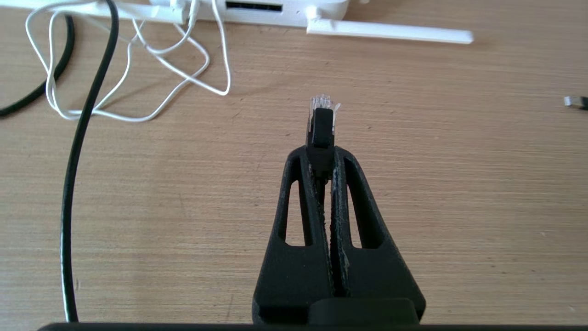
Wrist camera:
Query: Which has the lower depth value, the point at (424, 39) or the point at (239, 267)? Reply in plain English.
Result: The closer one is the point at (239, 267).
Query: Please tell me the depth of the point at (525, 290) as seen from the camera. Reply in plain English.
Result: 0.215 meters from the camera.
Query: Using depth, how far is the point at (140, 247) from the point at (508, 234)? Reply in plain English.
Result: Best guess: 0.277 meters.
Query: Give the 3D distance separating the point at (424, 39) and the point at (421, 24). Reply in plain English.
Result: Around 0.030 meters, point to point.
Query: the point at (421, 24) further from lens than the point at (467, 162)
Result: Yes
Query: Depth estimate for the point at (508, 234), please. Reply in plain English.
Result: It's roughly 0.229 meters from the lens.
Query: What depth does the camera see the point at (140, 247) at? Reply in plain English.
Result: It's roughly 0.216 meters from the lens.
Query: How far is the point at (239, 267) from the point at (525, 290)? Reply in plain English.
Result: roughly 0.206 meters
